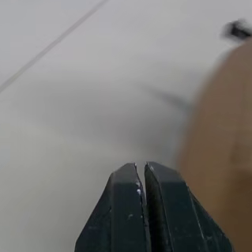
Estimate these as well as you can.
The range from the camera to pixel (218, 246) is 63 millimetres.
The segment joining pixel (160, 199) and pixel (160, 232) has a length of 8 millimetres.
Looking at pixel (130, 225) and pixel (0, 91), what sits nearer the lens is pixel (130, 225).
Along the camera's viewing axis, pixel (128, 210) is 67 millimetres out.
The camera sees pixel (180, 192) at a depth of 72 millimetres.
